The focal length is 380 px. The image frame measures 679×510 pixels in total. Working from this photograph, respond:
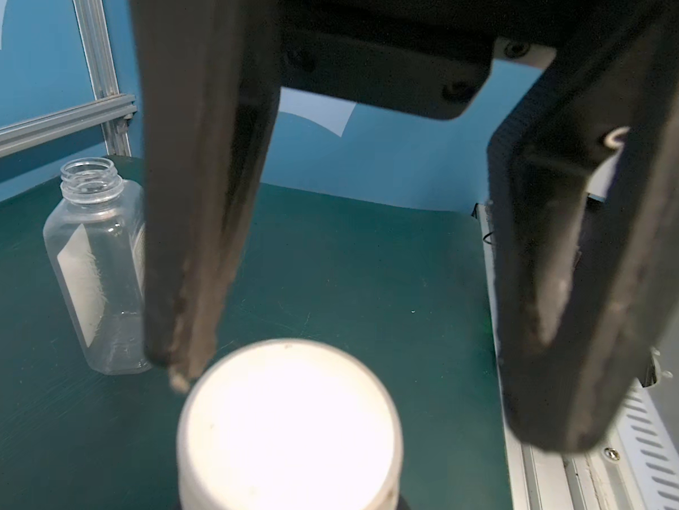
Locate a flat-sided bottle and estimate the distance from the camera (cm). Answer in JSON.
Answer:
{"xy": [97, 269], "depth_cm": 24.4}

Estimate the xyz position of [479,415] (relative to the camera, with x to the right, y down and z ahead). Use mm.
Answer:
(112, 124, 321)

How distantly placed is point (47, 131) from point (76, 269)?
1.463 ft

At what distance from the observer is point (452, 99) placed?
10.0 cm

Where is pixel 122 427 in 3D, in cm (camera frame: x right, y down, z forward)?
(-16.2, 12.0, 25.8)

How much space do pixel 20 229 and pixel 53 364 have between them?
25.3cm

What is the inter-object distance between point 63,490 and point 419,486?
238 millimetres

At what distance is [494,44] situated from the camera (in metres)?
0.090

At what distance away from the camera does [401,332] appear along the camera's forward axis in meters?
0.385

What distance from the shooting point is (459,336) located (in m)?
0.392

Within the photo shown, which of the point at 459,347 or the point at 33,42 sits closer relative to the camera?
the point at 459,347

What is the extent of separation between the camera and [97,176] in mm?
246

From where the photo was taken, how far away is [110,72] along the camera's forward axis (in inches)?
25.69

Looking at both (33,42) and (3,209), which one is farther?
(33,42)

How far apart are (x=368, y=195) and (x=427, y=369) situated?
0.363m

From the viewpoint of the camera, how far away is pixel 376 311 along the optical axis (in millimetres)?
405

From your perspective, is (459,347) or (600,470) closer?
(600,470)

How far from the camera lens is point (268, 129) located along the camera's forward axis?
91mm
